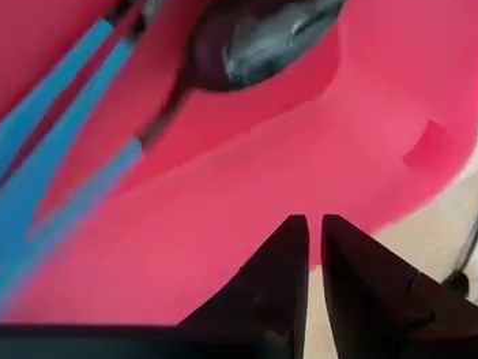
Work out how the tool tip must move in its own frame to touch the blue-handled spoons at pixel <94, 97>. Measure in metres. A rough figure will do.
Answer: Shift 0.07 metres left, 0.03 metres up and 0.05 metres forward.
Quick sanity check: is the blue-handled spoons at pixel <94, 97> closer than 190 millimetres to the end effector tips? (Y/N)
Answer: Y.
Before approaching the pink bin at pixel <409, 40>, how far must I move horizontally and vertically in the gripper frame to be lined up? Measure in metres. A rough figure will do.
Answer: The in-plane displacement from the gripper axis to the pink bin at pixel <409, 40> amounts to 0.03 metres right and 0.04 metres up.
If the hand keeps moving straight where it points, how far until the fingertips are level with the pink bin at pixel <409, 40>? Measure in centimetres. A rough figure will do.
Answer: 6 centimetres from the fingertips.
